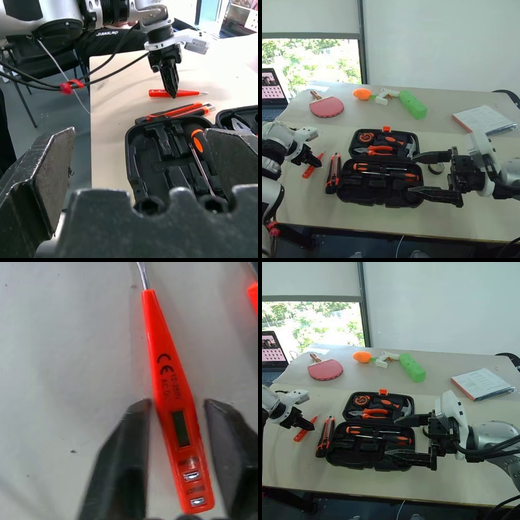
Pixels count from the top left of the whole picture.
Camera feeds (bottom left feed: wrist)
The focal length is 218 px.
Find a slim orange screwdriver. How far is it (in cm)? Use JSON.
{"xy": [171, 400], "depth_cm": 9.9}
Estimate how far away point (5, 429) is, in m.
0.104
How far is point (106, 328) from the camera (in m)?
0.096
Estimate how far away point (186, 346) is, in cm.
9.8
